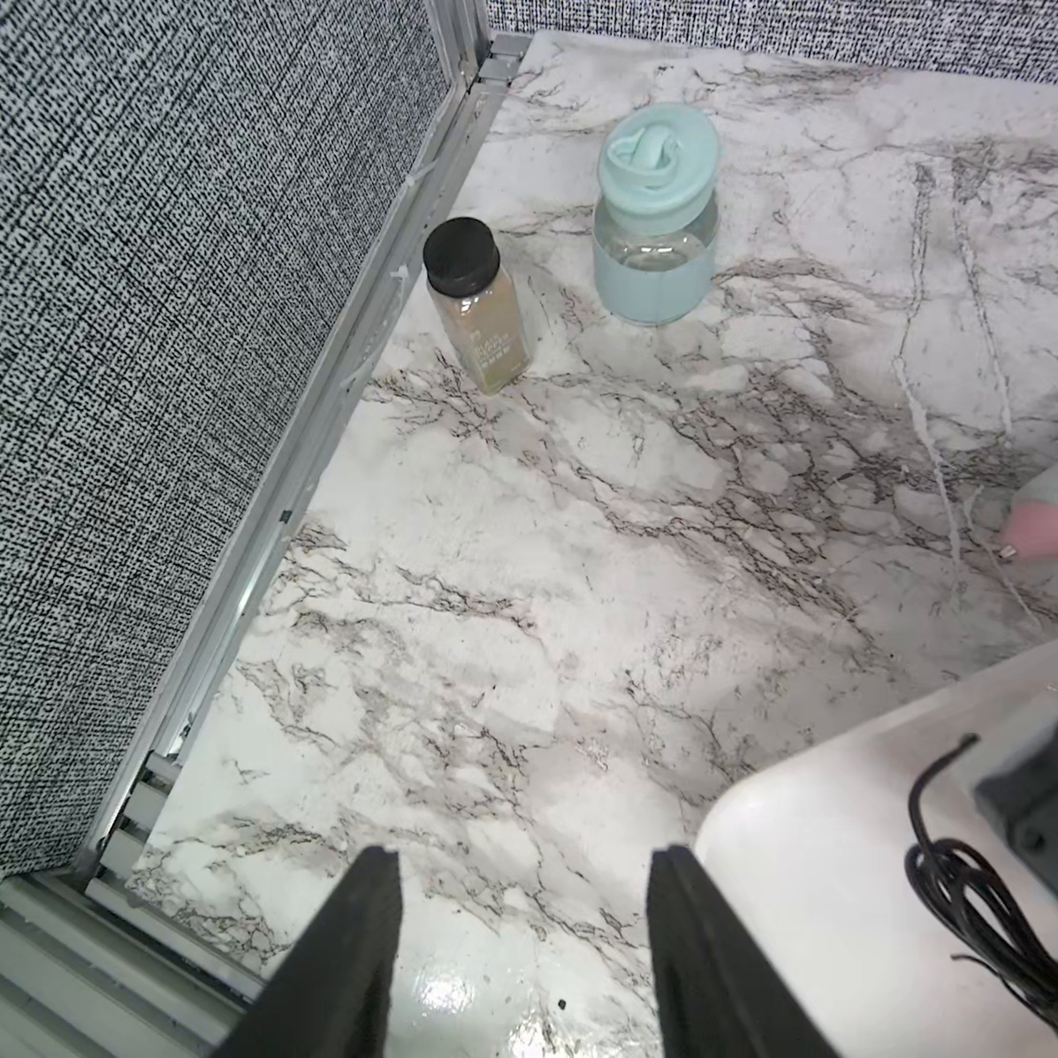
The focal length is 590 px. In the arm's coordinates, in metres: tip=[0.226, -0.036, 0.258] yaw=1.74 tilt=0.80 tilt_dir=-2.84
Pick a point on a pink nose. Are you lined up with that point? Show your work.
Pink nose: at (1038, 533)
Where the gripper would land if it went straight down: (571, 786)
Gap right in the picture: about 0.252 m
Gap up in the picture: about 0.119 m
Picture right, in the arm's axes = (cos(yaw), sin(yaw)) = (cos(1.74), sin(1.74)) = (-0.168, 0.986)
Picture up, in the arm's axes = (-sin(yaw), cos(yaw)) = (-0.986, -0.168)
Move = gap right * picture right + gap up * picture up = 0.252 * (-0.168, 0.986) + 0.119 * (-0.986, -0.168) = (-0.160, 0.228) m
Target = tip + move = (0.226, -0.036) + (-0.160, 0.228) = (0.066, 0.192) m
Length of the move = sqrt((-0.160)^2 + 0.228^2) = 0.279 m
Lined up (within 0.02 m)? 0.279 >= 0.02, so no
